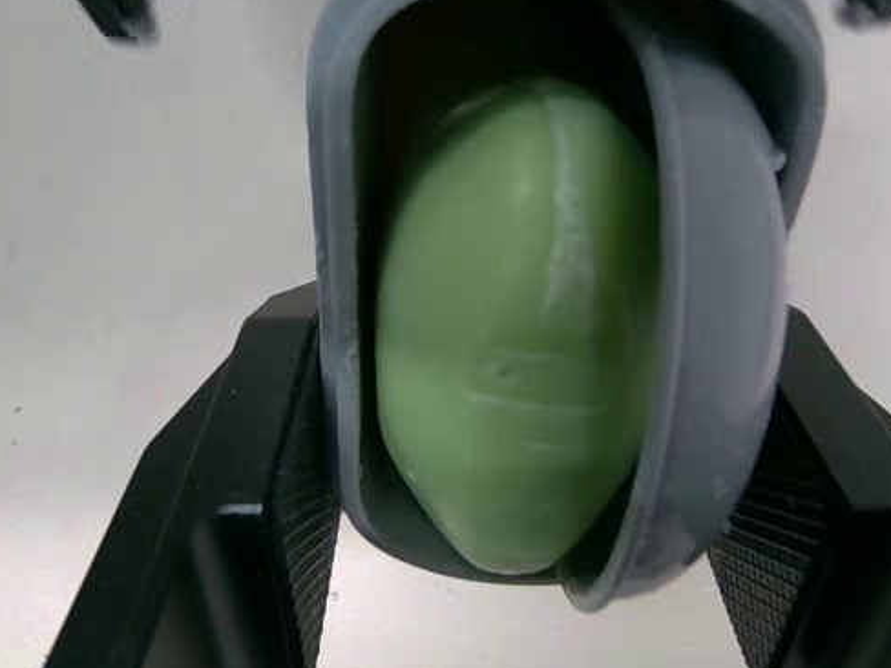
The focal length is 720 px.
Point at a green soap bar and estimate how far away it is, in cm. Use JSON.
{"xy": [517, 313], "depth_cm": 5.4}
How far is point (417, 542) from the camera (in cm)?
7.3
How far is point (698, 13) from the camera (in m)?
0.061
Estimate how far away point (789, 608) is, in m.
0.061
